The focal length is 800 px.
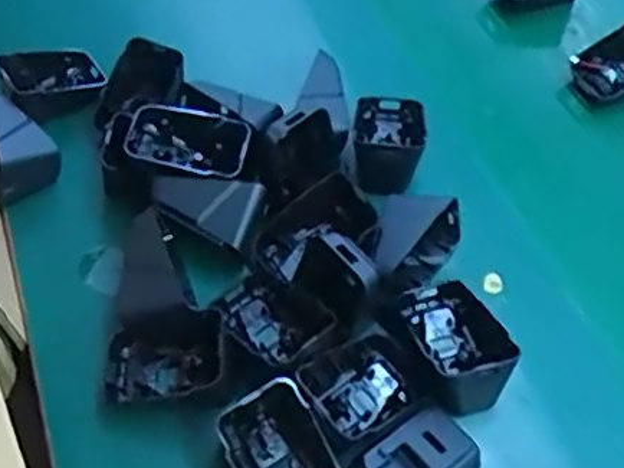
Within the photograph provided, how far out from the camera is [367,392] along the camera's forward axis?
437mm

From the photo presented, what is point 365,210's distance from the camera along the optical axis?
453 millimetres

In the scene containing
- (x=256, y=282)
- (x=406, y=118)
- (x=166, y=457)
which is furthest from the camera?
(x=406, y=118)

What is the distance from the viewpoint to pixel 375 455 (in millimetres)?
384

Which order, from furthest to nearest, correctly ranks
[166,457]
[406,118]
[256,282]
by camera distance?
[406,118] > [256,282] > [166,457]

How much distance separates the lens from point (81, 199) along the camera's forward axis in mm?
491

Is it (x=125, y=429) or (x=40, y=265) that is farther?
(x=40, y=265)

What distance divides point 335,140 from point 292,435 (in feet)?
0.60

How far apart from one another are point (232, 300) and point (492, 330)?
0.458ft

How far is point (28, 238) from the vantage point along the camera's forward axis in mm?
486

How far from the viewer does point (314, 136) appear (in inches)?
19.13

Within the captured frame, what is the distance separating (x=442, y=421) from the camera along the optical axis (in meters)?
0.41

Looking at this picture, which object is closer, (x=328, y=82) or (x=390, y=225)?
(x=390, y=225)

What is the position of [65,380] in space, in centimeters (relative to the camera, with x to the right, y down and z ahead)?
(-13.2, 7.8, 42.7)

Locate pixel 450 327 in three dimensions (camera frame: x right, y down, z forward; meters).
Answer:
(0.075, 0.050, 0.458)

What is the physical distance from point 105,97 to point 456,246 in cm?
24.4

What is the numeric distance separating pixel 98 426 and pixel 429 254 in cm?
20.8

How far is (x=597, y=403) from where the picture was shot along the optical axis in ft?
1.49

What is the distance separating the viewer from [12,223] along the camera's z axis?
1.601ft

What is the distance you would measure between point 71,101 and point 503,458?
34.0 cm

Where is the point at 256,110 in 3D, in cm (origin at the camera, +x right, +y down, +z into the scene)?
(-3.4, -7.7, 49.2)

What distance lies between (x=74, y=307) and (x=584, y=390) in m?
0.28

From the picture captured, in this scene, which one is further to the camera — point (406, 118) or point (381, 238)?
point (406, 118)
